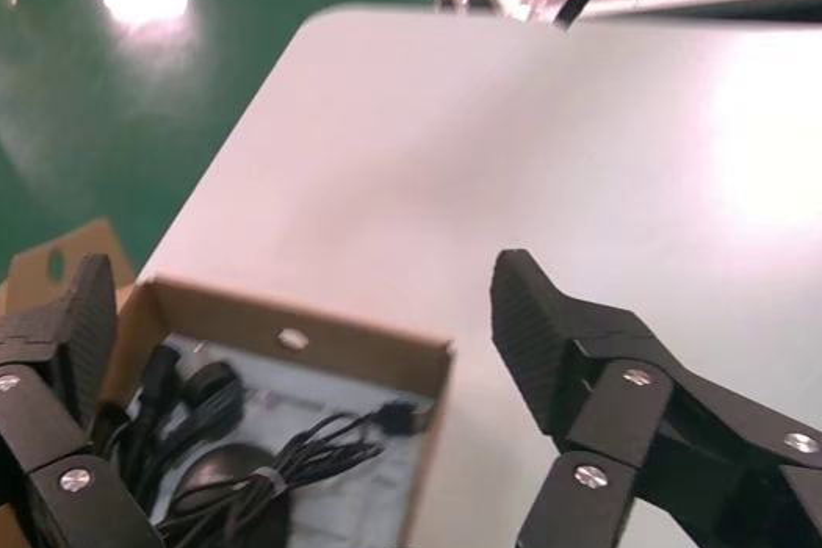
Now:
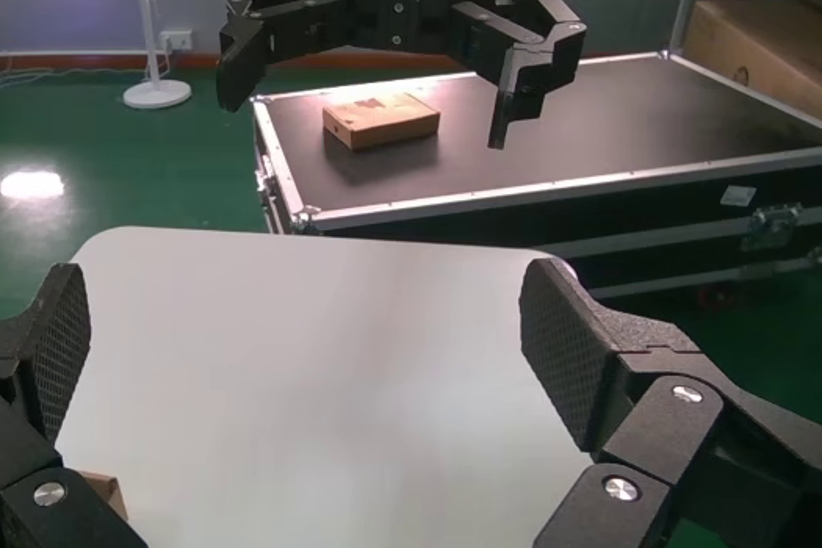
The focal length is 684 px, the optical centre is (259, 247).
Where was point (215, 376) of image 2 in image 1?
[520, 204]
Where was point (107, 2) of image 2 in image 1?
out of view
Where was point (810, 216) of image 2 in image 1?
out of view
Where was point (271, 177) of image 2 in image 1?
out of view
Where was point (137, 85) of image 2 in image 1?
out of view
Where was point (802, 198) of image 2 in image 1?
out of view
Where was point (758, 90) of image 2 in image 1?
out of view
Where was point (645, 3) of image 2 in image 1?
out of view
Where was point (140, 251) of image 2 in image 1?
[377, 38]
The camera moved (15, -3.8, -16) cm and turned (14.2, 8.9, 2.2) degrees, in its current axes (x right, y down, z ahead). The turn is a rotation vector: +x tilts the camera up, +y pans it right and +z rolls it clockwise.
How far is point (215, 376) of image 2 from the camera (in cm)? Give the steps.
Same point in image 1: (520, 204)
Lens distortion: small
With the camera's turn undone = (520, 204) rotated by (-14.2, -8.9, -2.2) degrees = (408, 366)
Disparity in x = 408 - 215 = 193 px
Pixels from centre = 408 - 259 = 149 px
Depth = (focal length * move right - pixels from centre * move ahead) / disparity = (684 * 15 - 149 * (-16)) / 193 = (10260 - (-2384)) / 193 = 12644 / 193 = 65.5 cm
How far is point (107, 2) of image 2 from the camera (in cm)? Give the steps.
Same point in image 1: out of view, so can't triangulate
Depth: about 368.0 cm
